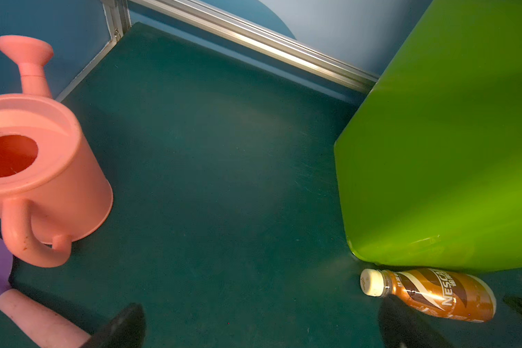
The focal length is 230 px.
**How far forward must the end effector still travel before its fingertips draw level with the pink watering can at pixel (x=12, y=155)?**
13.0 centimetres in the pointing direction.

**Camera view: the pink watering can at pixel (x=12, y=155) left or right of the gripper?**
Looks like left.

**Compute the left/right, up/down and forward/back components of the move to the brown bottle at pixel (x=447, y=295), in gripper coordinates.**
Move 24.9 centimetres to the right, 17.3 centimetres down and 14.2 centimetres forward.

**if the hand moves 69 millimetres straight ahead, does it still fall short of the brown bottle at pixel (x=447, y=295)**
yes

